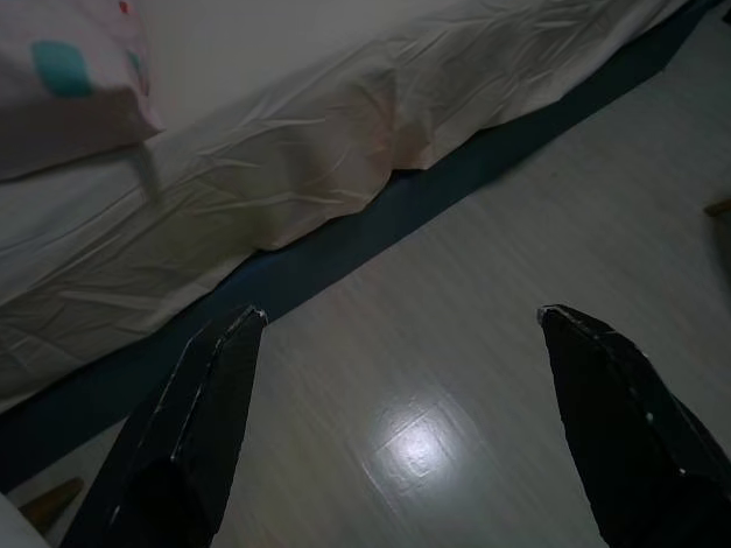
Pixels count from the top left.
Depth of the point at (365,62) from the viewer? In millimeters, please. 522 millimeters
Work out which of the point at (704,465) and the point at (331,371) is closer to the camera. the point at (704,465)
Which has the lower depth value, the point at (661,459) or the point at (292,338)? the point at (661,459)
